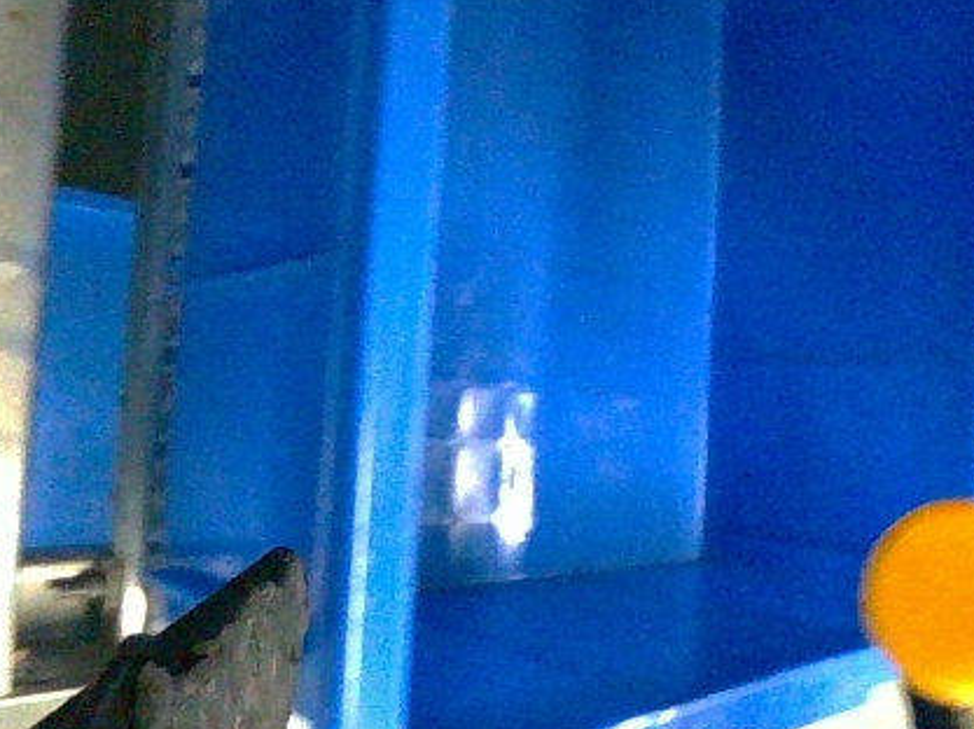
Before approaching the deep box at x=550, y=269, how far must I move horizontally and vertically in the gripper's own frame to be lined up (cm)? 3.2 cm left, then 11.6 cm down
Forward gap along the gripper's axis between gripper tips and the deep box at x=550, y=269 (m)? ~0.351 m
